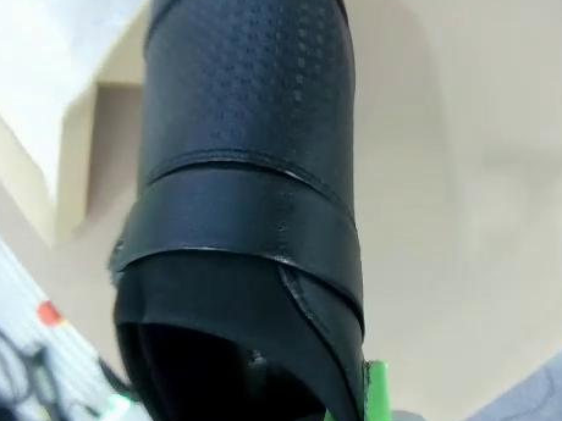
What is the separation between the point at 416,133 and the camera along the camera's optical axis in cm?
32.9

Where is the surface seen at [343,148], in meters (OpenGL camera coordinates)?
(0.017, 0.017, -0.121)

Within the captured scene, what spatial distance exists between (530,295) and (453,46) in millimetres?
215

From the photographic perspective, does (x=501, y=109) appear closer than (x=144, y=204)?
No

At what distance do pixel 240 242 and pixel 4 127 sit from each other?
477 millimetres

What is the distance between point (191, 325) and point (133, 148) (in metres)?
0.347

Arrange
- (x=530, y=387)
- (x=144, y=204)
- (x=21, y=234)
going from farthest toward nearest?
(x=530, y=387), (x=21, y=234), (x=144, y=204)

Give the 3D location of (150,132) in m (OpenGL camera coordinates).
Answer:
(-0.036, 0.022, -0.117)

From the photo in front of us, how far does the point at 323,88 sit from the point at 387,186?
238 millimetres

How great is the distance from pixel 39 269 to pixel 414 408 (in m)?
0.451

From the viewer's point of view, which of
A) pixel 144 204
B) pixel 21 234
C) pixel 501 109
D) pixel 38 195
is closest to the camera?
pixel 144 204

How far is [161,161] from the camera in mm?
109

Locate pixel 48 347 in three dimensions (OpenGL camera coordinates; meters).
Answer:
(-0.417, -0.229, -0.684)

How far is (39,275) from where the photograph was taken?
48.4 cm

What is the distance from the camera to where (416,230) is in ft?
1.134

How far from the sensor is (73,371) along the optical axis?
0.679 metres

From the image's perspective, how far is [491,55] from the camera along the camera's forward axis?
298 millimetres

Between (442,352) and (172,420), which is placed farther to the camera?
(442,352)

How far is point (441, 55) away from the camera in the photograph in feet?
1.014

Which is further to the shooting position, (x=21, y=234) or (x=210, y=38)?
(x=21, y=234)

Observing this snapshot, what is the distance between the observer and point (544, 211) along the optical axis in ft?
1.022

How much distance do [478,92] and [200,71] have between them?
265 millimetres

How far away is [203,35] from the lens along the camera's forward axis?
0.115m
